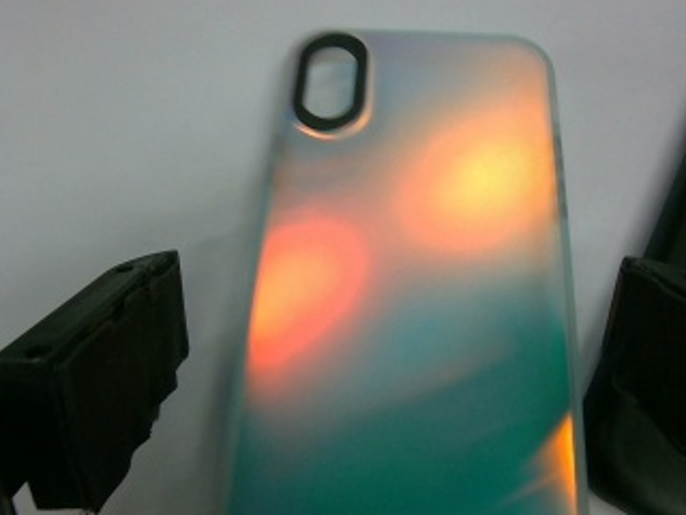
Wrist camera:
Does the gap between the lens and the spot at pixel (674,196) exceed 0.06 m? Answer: Yes.
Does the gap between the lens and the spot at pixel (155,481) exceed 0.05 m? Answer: Yes.
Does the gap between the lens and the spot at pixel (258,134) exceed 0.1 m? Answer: Yes.
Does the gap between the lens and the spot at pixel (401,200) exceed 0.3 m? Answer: No.
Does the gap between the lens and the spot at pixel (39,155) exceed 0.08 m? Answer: Yes.
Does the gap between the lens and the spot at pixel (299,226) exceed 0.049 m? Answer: Yes.
